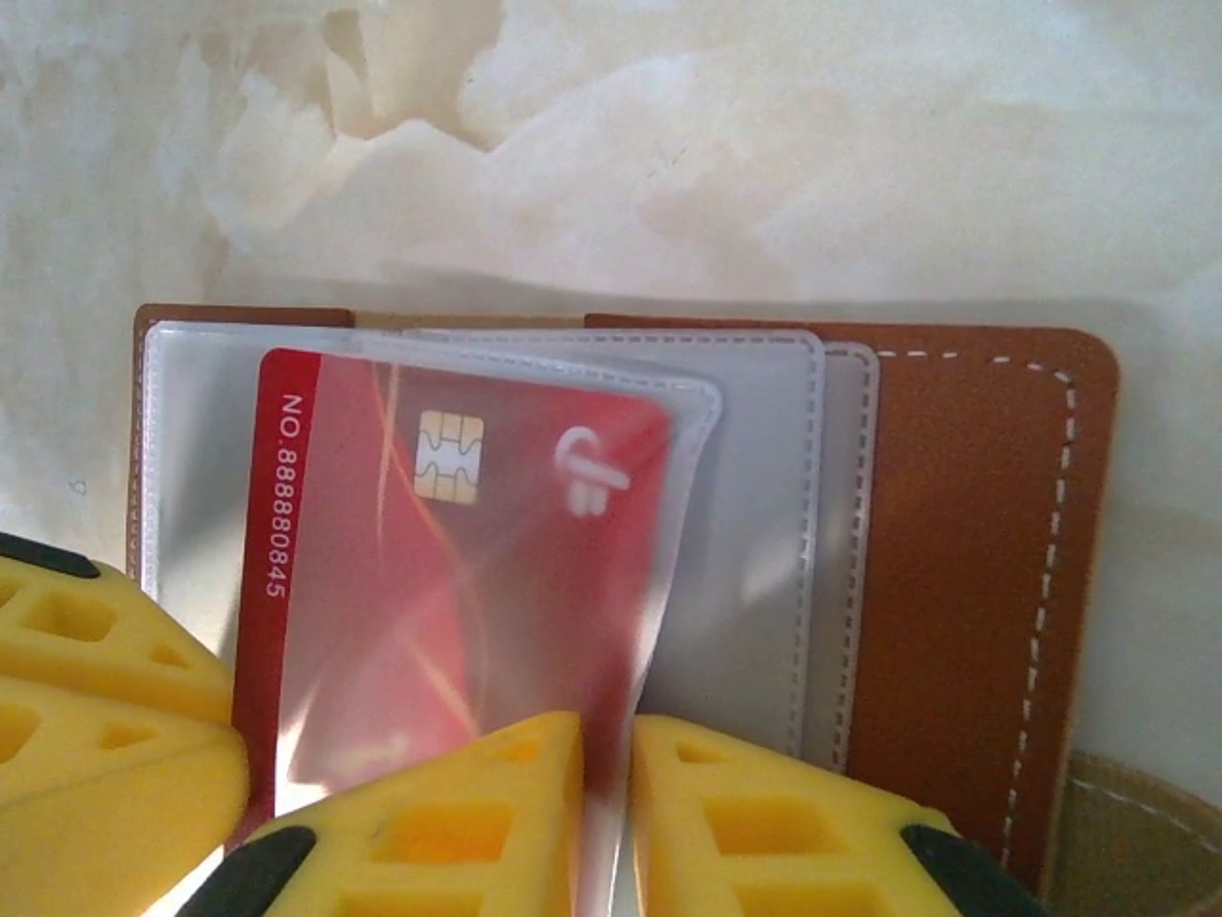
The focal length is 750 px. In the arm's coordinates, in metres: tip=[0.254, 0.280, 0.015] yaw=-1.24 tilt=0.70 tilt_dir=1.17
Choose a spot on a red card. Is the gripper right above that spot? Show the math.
Red card: at (421, 554)
Going straight down, the gripper lands at: (616, 750)
Offset right in the picture ~ -0.021 m
Offset up in the picture ~ 0.024 m
Picture right, in the arm's axes = (cos(yaw), sin(yaw)) = (cos(-1.24), sin(-1.24)) = (0.325, -0.946)
Picture up, in the arm's axes = (-sin(yaw), cos(yaw)) = (0.946, 0.325)
Move = offset right * picture right + offset up * picture up = -0.021 * (0.325, -0.946) + 0.024 * (0.946, 0.325) = (0.016, 0.028) m
Target = tip + move = (0.254, 0.280) + (0.016, 0.028) = (0.270, 0.308) m
Length of the move = sqrt(0.016**2 + 0.028**2) = 0.032 m
Lined up (within 0.02 m)? 0.032 >= 0.02, so no
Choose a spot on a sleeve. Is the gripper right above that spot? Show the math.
Sleeve: at (747, 554)
Going straight down, the gripper lands at: (616, 750)
Offset right in the picture ~ 0.016 m
Offset up in the picture ~ 0.024 m
Picture right, in the arm's axes = (cos(yaw), sin(yaw)) = (cos(-1.24), sin(-1.24)) = (0.325, -0.946)
Picture up, in the arm's axes = (-sin(yaw), cos(yaw)) = (0.946, 0.325)
Move = offset right * picture right + offset up * picture up = 0.016 * (0.325, -0.946) + 0.024 * (0.946, 0.325) = (0.028, -0.007) m
Target = tip + move = (0.254, 0.280) + (0.028, -0.007) = (0.282, 0.273) m
Length of the move = sqrt(0.028**2 + (-0.007)**2) = 0.029 m
Lined up (within 0.02 m)? 0.029 >= 0.02, so no
